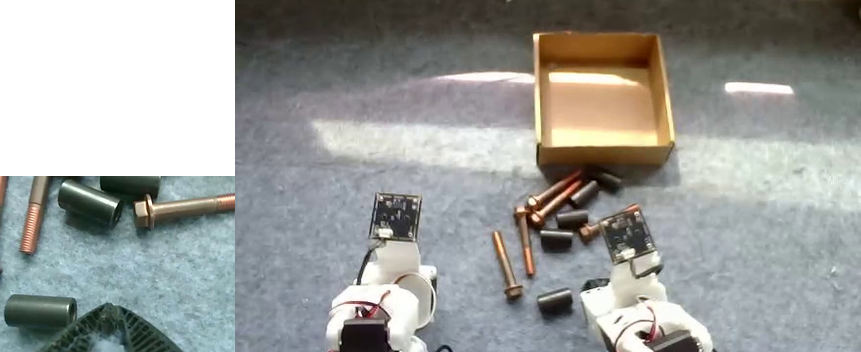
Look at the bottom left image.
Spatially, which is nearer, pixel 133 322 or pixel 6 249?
pixel 133 322

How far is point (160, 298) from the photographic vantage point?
137 mm

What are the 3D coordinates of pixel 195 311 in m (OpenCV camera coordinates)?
(0.044, 0.027, 0.135)

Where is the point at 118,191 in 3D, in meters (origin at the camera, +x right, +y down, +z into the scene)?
(0.001, -0.042, 0.140)

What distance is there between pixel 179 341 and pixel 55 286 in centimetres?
7.8

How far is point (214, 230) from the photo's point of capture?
140 millimetres

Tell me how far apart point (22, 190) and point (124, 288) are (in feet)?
0.292

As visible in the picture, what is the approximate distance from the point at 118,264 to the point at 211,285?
5.5 cm

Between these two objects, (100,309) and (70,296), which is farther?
(70,296)

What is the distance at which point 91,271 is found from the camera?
143 millimetres

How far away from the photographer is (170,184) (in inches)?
5.80

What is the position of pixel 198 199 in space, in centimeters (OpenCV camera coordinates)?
(4.6, -3.6, 13.5)

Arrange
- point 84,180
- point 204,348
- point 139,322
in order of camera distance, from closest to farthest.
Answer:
point 139,322 → point 204,348 → point 84,180

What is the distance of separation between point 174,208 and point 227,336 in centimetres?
7.7

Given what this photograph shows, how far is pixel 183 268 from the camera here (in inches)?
5.46

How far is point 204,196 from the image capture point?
0.144m

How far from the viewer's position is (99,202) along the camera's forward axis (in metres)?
0.133

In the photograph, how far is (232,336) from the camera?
0.428 feet

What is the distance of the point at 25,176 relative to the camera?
0.514 ft

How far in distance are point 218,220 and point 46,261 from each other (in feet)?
0.343

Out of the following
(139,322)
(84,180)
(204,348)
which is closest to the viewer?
(139,322)

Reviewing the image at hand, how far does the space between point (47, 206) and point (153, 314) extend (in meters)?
0.092
